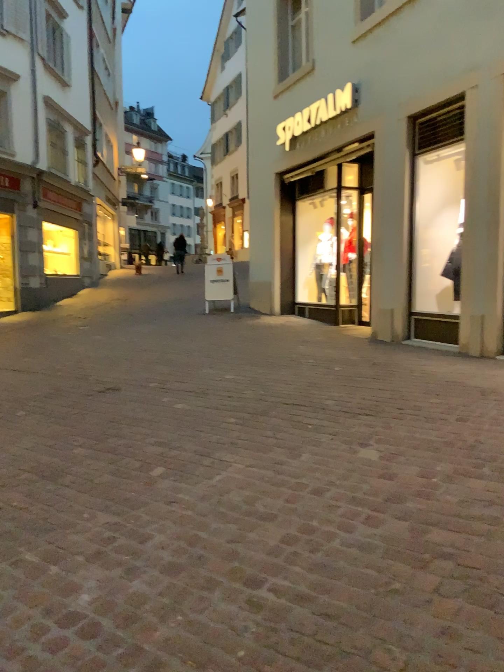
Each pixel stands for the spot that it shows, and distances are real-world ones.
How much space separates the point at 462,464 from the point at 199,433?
173 cm

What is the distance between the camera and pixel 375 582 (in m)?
2.04

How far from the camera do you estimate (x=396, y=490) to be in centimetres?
271

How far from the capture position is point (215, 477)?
3.09 meters

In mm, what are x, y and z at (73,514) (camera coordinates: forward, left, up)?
(2816, 901, -943)

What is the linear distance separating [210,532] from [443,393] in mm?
2340

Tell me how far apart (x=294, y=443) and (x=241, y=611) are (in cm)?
157

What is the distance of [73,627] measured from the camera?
196cm

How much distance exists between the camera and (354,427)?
143 inches

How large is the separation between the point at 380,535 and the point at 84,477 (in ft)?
5.89

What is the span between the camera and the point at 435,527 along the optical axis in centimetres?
236

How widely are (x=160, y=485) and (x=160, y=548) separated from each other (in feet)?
2.19

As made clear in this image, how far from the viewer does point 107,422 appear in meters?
4.27

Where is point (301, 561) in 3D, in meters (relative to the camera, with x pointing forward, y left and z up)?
(2.21, -0.20, -0.93)

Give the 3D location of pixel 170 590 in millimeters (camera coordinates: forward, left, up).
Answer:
(2105, 305, -994)

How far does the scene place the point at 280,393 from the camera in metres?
4.52

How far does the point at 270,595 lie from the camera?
202 cm
